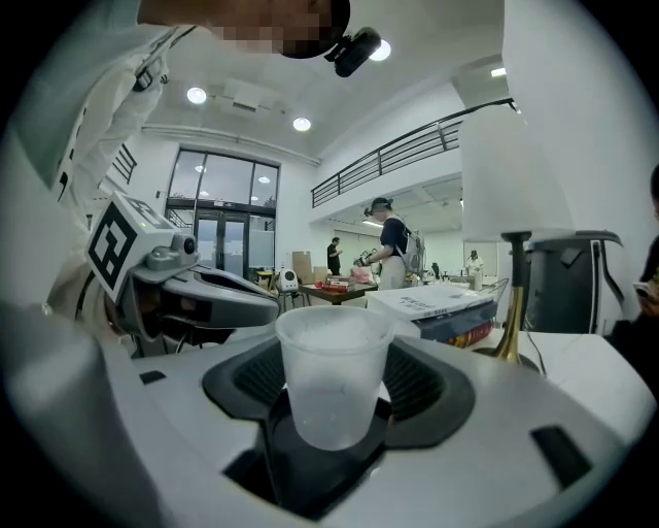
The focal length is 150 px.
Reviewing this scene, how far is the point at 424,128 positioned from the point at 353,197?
2.51 m

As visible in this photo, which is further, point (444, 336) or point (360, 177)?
point (360, 177)

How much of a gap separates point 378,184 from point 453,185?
1.74 m

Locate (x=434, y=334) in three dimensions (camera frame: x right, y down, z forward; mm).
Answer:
(155, 118, 198)

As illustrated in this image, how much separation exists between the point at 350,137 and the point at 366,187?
2165 millimetres

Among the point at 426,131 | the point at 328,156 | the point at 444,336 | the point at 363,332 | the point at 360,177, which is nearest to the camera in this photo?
the point at 363,332

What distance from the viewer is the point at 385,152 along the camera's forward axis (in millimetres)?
3410

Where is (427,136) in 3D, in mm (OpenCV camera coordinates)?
(2108, -2705, 2593)

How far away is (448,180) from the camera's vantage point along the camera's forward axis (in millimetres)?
2514

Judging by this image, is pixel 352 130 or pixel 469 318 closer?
pixel 469 318

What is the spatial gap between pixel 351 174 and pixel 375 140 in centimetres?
120.0

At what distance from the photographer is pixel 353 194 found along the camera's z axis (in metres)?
4.15

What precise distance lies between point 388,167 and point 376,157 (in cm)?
55.7

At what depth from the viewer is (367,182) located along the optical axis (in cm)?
378.8

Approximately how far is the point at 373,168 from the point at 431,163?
156.7 cm

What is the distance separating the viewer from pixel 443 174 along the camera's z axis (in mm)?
2405

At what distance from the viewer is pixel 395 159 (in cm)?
323.5

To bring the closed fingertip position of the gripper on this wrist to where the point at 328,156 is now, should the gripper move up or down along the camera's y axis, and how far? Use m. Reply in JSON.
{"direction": "up", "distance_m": 3.806}

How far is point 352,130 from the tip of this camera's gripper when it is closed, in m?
5.87

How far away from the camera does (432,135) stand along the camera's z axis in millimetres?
2510

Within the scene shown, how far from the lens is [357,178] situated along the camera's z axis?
13.461ft

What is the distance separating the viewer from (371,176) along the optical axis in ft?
12.33

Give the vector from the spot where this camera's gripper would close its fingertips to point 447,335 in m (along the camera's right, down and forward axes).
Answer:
(0.196, 0.076, 0.099)

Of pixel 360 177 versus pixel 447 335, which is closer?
pixel 447 335

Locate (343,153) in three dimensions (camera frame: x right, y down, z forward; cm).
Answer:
(33.2, -348.4, 456.1)

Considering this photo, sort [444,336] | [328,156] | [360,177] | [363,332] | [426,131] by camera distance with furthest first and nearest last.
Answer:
[328,156] → [360,177] → [426,131] → [444,336] → [363,332]
